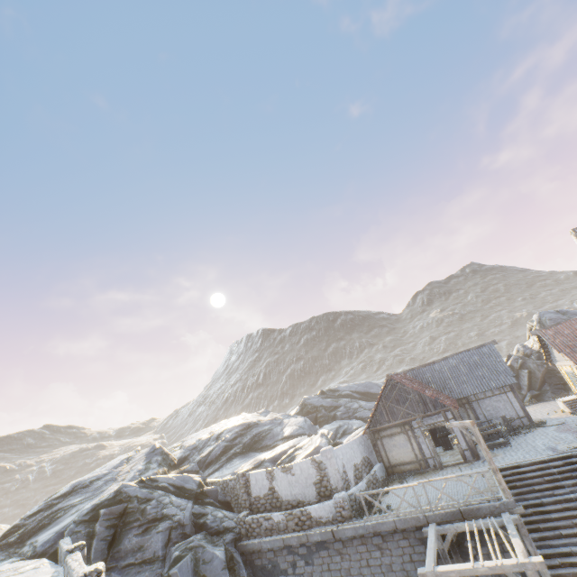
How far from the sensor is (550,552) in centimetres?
1137

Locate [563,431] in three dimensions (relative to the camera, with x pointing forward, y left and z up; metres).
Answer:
(17.14, -16.36, -8.49)

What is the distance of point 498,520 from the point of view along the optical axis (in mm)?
10953

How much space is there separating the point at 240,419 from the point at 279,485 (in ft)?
58.4

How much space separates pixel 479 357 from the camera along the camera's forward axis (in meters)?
23.2

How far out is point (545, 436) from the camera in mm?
17219

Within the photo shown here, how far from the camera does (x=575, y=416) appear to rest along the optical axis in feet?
62.6

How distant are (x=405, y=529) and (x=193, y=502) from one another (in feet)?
40.7

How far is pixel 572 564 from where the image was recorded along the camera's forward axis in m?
10.9

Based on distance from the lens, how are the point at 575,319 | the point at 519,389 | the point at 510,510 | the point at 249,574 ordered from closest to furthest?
the point at 510,510 → the point at 249,574 → the point at 575,319 → the point at 519,389

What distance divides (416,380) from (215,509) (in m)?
17.3

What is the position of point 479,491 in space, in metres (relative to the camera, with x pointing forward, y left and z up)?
(12.00, -7.93, -8.46)

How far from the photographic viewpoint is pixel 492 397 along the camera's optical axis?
70.5ft

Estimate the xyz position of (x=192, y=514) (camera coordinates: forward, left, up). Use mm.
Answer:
(16922, 5632, -13247)

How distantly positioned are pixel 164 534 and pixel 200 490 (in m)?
3.39

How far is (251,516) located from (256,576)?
255 centimetres

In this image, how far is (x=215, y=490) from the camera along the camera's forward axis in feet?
62.0

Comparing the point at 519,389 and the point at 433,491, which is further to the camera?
the point at 519,389

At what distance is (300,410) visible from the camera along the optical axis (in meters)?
39.7

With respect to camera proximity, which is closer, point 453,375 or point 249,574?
point 249,574

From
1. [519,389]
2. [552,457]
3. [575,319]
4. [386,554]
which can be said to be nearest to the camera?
[386,554]

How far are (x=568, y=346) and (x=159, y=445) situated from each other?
3355cm
